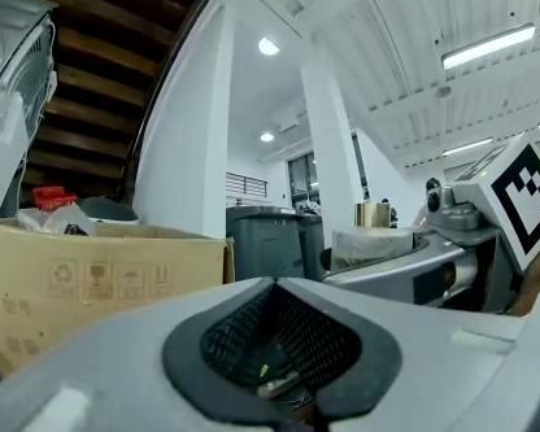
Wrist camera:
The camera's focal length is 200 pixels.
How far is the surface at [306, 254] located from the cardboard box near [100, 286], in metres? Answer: 1.41
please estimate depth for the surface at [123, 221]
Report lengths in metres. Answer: 1.06
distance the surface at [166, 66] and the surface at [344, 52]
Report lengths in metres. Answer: 1.70
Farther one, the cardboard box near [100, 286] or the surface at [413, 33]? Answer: surface at [413, 33]
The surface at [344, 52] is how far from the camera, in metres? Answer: 1.50
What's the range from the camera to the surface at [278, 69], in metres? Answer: 3.61
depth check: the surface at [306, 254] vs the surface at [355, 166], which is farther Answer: surface at [306, 254]
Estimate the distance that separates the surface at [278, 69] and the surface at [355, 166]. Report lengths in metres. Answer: 3.76
